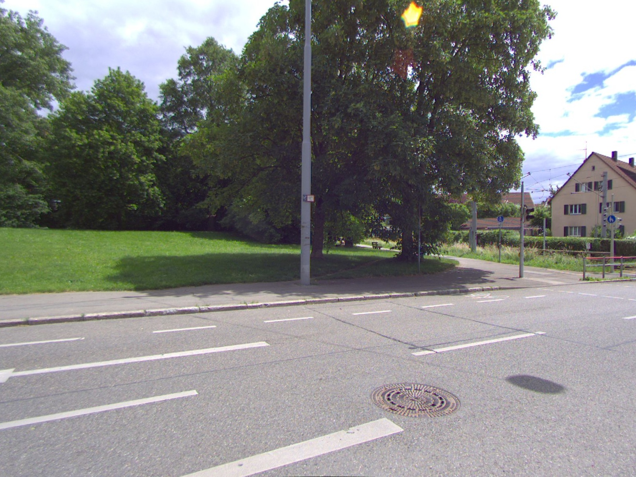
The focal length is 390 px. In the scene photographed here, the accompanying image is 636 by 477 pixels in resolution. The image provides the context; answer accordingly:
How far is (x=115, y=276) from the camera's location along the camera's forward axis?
1171cm

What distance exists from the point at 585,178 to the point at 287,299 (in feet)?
180

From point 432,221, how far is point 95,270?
1520cm

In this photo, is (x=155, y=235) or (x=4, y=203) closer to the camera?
(x=155, y=235)

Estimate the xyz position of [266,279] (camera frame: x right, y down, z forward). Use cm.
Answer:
(-165, 127, 1275)

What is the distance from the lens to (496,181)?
17.2 m

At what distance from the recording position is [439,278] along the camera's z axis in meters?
14.1

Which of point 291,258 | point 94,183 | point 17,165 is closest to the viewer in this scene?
point 291,258

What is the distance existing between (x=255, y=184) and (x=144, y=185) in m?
18.9

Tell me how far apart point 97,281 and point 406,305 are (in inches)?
329

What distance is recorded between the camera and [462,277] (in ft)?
47.8

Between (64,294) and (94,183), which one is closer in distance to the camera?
(64,294)

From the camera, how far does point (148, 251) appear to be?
18690 millimetres

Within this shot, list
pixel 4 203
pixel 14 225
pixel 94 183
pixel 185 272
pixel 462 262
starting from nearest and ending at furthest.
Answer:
1. pixel 185 272
2. pixel 462 262
3. pixel 14 225
4. pixel 94 183
5. pixel 4 203

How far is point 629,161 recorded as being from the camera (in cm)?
5596

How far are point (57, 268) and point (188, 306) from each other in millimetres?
7102

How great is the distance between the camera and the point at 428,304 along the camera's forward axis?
916cm

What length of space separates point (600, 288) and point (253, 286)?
449 inches

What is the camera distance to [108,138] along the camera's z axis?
3447 centimetres

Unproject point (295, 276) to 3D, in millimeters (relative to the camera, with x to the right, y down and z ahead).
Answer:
(-781, 1305, 13923)

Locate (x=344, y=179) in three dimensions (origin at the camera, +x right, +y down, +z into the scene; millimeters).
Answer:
(904, -1911, 13269)

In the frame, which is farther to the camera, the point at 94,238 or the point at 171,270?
the point at 94,238

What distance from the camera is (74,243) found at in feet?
70.2
